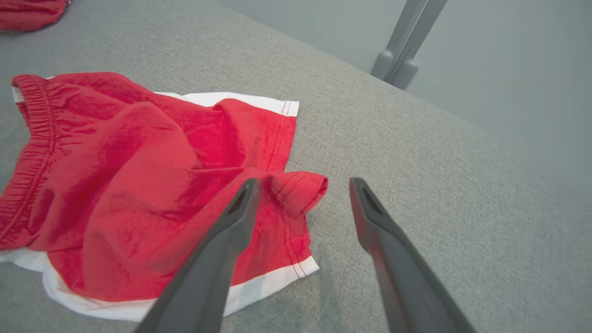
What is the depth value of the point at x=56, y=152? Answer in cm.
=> 19.1 centimeters
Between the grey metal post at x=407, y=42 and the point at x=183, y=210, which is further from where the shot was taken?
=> the grey metal post at x=407, y=42
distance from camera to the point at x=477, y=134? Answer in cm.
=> 30.7 centimeters
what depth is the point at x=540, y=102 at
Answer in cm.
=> 47.8 centimeters
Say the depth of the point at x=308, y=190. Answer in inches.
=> 5.4 inches
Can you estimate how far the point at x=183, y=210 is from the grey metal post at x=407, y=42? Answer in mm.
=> 612 millimeters
